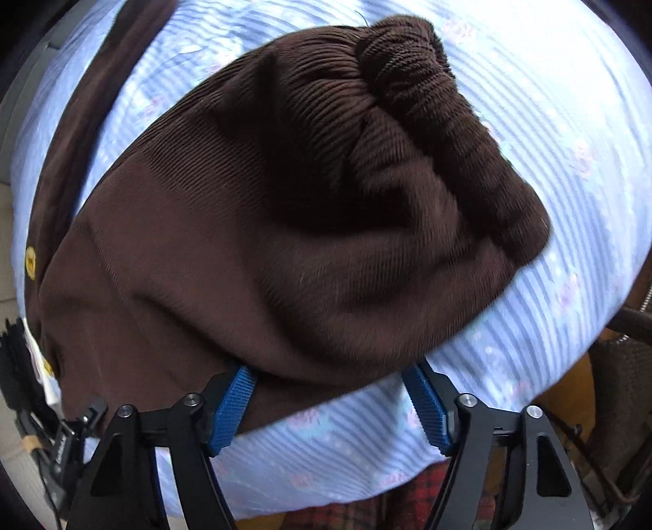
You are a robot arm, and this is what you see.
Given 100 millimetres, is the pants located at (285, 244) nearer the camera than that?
yes
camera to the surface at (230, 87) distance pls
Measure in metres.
0.072 metres
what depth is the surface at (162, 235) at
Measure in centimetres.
9.0 centimetres
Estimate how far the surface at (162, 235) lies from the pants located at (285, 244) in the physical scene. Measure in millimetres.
58 millimetres
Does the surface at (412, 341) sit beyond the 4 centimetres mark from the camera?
yes
